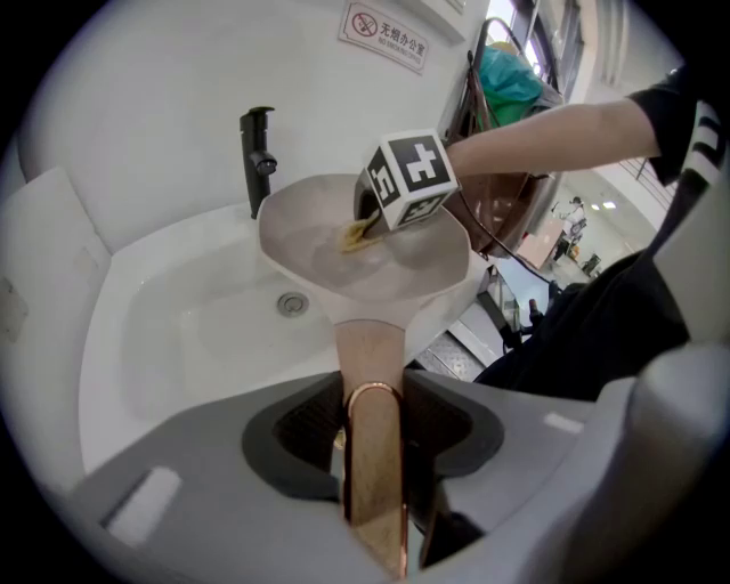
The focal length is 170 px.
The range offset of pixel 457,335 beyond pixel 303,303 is 0.527 m.
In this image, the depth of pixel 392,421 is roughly 0.079 m.
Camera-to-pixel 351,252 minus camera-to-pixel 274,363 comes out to 0.059 m.
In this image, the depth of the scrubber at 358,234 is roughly 0.301 m.
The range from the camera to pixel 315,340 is 0.288 m.
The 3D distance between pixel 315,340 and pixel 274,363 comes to 0.078 m.
